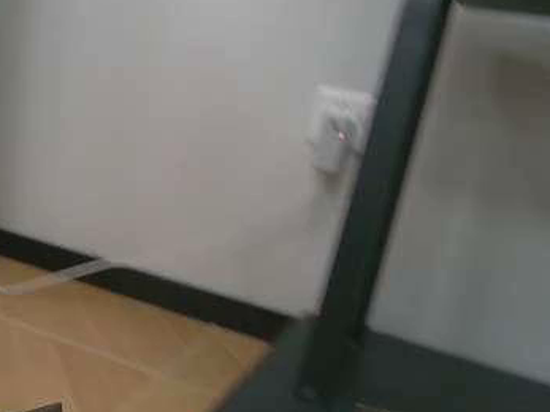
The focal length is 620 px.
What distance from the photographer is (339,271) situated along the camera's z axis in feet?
2.333

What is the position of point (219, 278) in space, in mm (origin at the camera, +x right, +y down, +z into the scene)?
(-99, 128, 1091)

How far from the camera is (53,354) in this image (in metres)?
0.866

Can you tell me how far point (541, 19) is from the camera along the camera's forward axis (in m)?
0.915

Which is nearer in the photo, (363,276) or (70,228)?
(363,276)

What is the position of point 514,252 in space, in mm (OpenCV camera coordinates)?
(343, 71, 957)

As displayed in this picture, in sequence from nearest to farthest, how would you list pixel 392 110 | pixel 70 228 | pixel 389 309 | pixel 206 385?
pixel 392 110 → pixel 206 385 → pixel 389 309 → pixel 70 228

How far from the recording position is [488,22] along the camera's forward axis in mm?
929

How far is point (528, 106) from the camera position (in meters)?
0.930

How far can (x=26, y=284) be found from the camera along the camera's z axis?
109.1 centimetres

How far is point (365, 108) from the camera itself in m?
0.973

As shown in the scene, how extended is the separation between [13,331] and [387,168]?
608 millimetres

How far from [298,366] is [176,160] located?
0.450 m

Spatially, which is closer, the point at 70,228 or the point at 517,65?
the point at 517,65

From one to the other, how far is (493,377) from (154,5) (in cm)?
78.7

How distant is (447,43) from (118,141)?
557 mm

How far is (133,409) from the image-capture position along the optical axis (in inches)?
30.38

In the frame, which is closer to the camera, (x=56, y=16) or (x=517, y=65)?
(x=517, y=65)

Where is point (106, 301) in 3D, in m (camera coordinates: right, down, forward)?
(-0.307, 0.175, 1.100)

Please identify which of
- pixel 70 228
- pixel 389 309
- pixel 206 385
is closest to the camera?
pixel 206 385

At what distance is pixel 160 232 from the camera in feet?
3.643

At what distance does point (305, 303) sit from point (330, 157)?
9.85 inches

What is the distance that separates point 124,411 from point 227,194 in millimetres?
431
